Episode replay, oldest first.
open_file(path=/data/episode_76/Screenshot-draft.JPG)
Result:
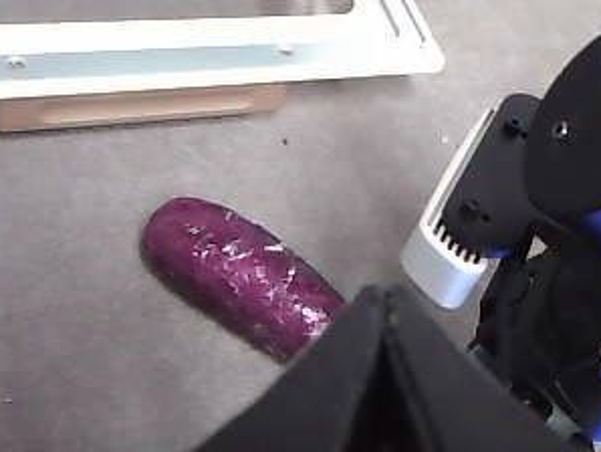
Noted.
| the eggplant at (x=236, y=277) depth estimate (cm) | 39.0 |
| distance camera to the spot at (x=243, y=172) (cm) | 45.4 |
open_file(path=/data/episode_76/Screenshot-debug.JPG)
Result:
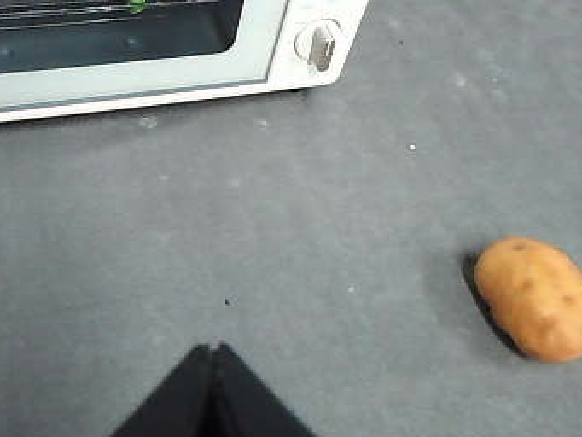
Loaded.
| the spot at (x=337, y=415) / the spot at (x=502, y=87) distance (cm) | 37.3 |
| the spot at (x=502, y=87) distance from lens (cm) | 72.8 |
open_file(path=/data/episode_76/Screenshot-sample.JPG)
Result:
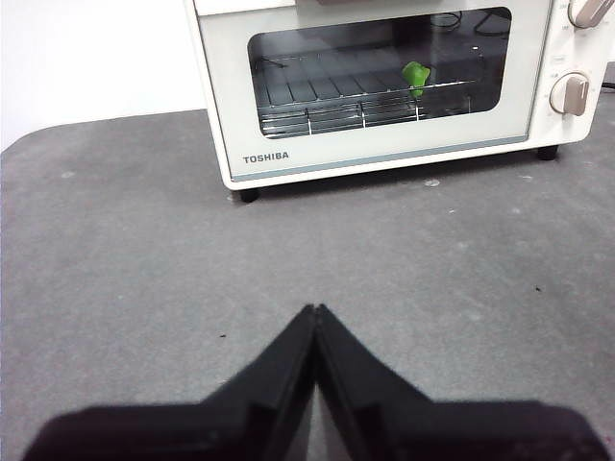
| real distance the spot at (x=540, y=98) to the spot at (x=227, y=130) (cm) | 28.7 |
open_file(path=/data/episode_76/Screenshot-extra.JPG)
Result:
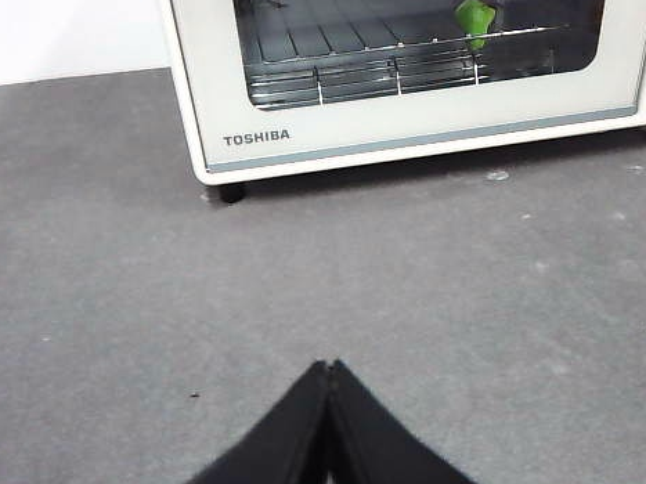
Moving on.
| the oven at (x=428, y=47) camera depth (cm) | 40.0 |
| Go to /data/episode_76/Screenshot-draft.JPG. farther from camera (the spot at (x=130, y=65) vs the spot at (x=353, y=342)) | spot at (x=130, y=65) |
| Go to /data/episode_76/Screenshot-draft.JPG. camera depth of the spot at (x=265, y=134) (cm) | 47.1 |
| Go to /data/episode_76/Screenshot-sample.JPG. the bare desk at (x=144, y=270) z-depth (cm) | 36.4 |
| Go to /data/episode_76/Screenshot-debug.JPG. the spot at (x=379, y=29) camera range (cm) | 74.2 |
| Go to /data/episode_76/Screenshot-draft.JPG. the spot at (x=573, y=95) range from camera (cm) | 25.1 |
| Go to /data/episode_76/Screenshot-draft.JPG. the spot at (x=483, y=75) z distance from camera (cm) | 53.2 |
